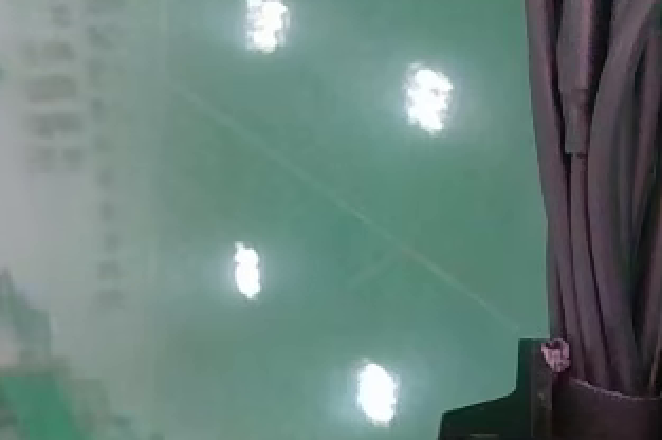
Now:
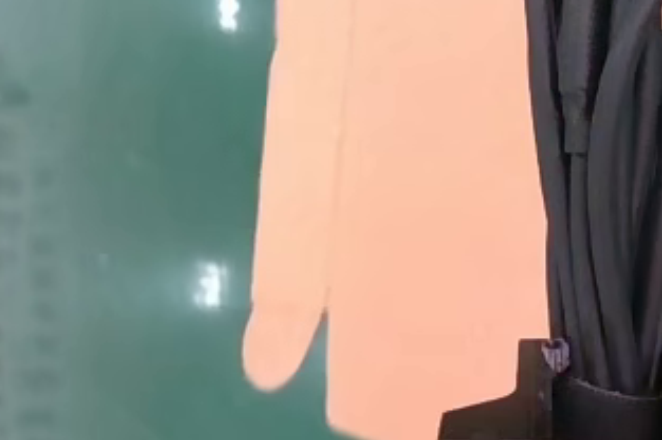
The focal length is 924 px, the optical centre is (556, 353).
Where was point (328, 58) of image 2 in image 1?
out of view
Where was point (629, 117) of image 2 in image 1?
moved
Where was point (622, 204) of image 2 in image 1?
moved
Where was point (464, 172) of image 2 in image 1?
out of view
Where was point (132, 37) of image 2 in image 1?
out of view
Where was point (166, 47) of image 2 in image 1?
out of view
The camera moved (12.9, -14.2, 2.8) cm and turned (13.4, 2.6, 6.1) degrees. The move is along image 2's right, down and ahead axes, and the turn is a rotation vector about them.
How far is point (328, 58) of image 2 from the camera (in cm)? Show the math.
In image 1: out of view, so can't triangulate
Depth by eye ≈ 42.9 cm
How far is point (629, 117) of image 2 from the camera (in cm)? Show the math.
In image 1: it moved, so can't triangulate
Depth by eye ≈ 14.4 cm
